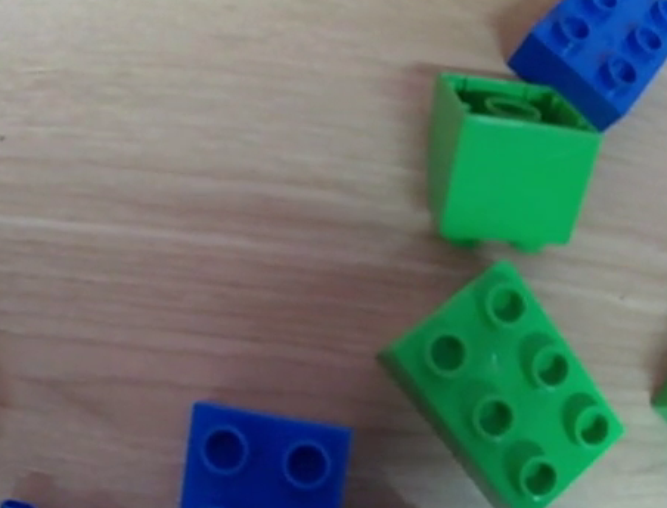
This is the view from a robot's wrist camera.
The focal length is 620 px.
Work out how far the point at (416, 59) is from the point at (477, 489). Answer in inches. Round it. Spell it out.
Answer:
four inches
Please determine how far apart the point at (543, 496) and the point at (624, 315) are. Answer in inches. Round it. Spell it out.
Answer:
two inches
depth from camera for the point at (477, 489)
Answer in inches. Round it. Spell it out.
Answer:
five inches
